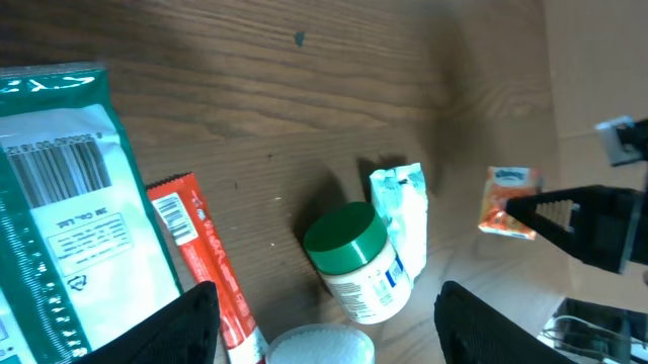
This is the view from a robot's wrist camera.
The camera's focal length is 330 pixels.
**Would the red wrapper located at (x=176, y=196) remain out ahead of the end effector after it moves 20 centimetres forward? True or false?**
false

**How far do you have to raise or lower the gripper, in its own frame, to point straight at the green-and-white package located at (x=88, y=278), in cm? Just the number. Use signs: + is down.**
5.0

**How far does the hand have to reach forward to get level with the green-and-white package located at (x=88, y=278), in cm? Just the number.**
6.1

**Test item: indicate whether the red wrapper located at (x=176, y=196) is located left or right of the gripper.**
left

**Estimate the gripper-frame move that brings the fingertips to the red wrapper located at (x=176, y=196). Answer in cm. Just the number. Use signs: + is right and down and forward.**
-9.7, 3.0, 11.7

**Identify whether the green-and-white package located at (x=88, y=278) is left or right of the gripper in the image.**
left

